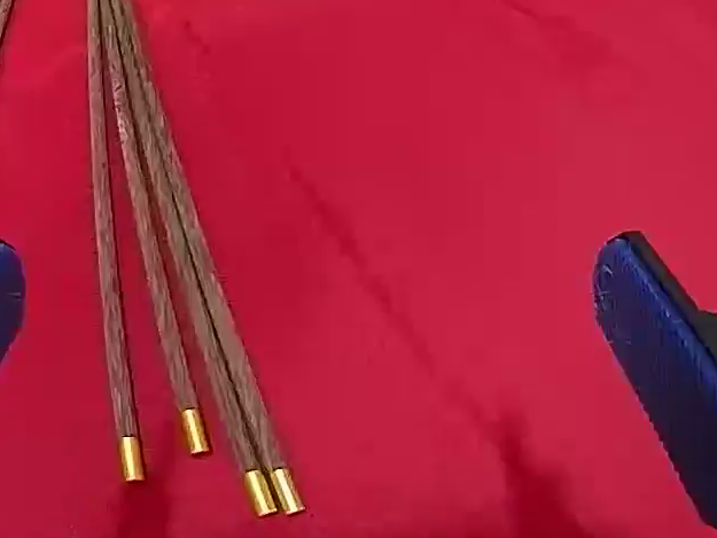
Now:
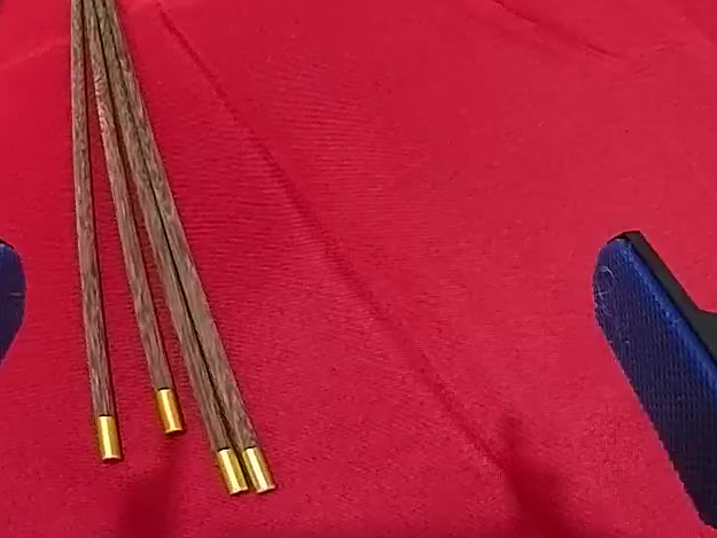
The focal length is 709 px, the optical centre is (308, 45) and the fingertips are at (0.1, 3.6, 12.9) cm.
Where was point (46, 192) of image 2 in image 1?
[64, 206]
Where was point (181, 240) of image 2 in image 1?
[206, 257]
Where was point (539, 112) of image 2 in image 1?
[565, 125]
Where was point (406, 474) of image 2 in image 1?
[434, 493]
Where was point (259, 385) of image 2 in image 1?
[288, 407]
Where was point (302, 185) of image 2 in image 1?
[328, 201]
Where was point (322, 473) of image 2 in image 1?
[351, 494]
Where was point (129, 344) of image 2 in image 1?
[152, 363]
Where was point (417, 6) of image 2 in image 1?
[440, 17]
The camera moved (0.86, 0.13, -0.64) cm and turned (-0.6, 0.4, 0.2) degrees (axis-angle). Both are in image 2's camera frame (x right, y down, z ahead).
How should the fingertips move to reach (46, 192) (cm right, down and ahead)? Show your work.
Same point in image 1: (64, 206)
Lens distortion: too large to triangulate
Depth: about 27.4 cm
Right of the camera: about -10.8 cm
Down from the camera: about 6.1 cm
Offset = (right, down, depth) - fingertips = (-10.8, 6.1, 27.4) - (0.1, 3.6, 12.9) = (-10.9, 2.5, 14.5) cm
Between the fingers? no
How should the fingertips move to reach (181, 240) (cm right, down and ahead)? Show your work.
Same point in image 1: (206, 257)
Lens distortion: small
Corrected for the turn = (206, 257) rotated by (0.6, -0.4, -0.2) degrees = (202, 250)
Disparity in x = 202 - 181 = 21 px
Pixels from centre = 202 - 308 = -106 px
Depth = (focal length * move right - pixels from centre * move ahead) / disparity = (709 * 0.86 - (-106) * (-0.64)) / 21 = (609.74 - 67.84) / 21 = 541.9 / 21 = 25.8 cm
Right of the camera: about -4.8 cm
Down from the camera: about 7.4 cm
Offset = (right, down, depth) - fingertips = (-4.8, 7.4, 25.8) - (0.1, 3.6, 12.9) = (-4.9, 3.8, 12.9) cm
Between the fingers? no
